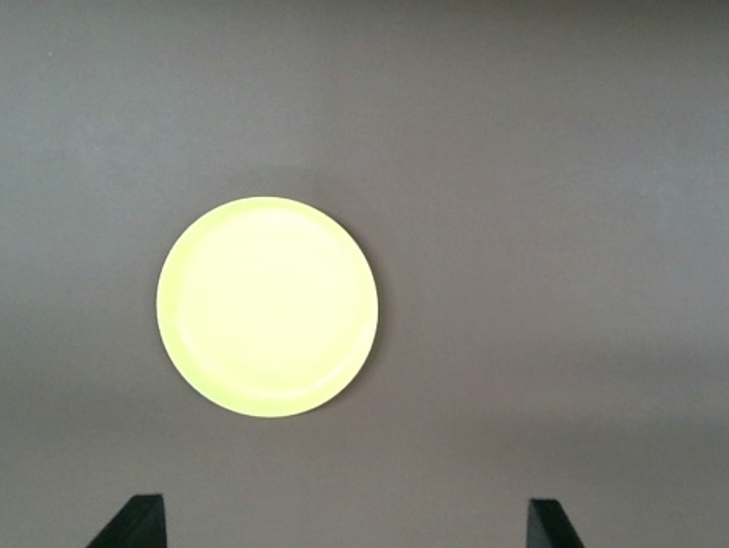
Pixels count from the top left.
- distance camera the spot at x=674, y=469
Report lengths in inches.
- 20.3 inches
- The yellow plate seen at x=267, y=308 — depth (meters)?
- 0.530 meters
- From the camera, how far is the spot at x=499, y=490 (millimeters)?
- 527 millimeters
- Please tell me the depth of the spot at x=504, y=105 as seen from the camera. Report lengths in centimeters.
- 51.1 centimeters
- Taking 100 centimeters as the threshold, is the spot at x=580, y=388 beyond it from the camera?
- No
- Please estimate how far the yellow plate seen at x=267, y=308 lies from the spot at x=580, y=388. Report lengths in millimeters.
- 277 millimeters
